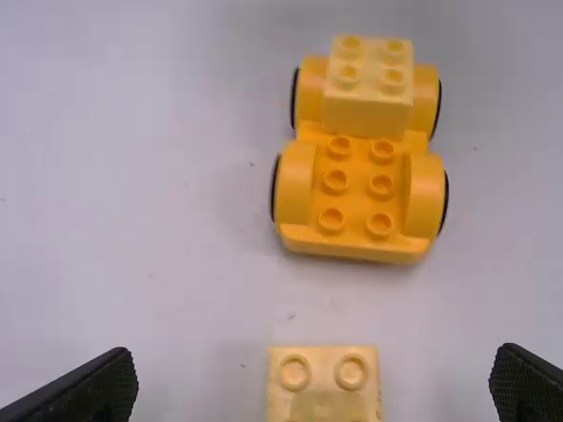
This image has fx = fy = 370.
claw tip to the pale block located at 368,88 distance	96 millimeters
